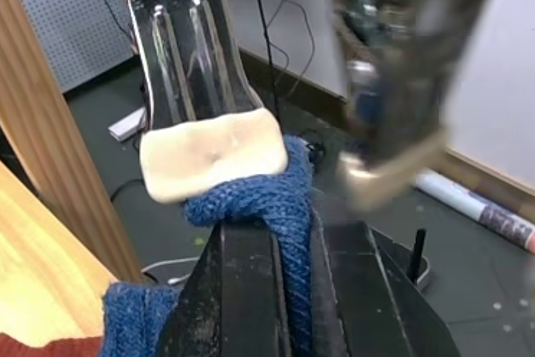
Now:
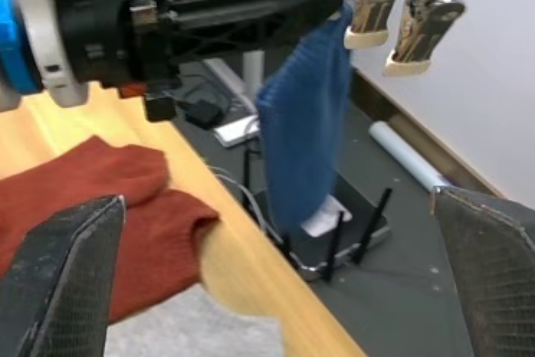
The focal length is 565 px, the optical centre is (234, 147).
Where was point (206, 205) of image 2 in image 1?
out of view
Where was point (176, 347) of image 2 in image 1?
out of view
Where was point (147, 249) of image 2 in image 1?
out of view
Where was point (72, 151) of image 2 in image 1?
out of view
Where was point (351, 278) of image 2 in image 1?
hidden
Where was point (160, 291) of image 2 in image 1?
out of view
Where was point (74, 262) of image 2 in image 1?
on the gripper
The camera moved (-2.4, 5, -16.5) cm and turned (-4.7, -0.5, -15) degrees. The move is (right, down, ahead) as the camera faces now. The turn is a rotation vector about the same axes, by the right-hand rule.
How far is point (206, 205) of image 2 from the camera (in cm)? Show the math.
Match in image 1: out of view, so can't triangulate
Depth ≈ 42.0 cm
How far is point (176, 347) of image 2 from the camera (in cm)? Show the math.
Match in image 1: out of view, so can't triangulate
Depth ≈ 33.6 cm
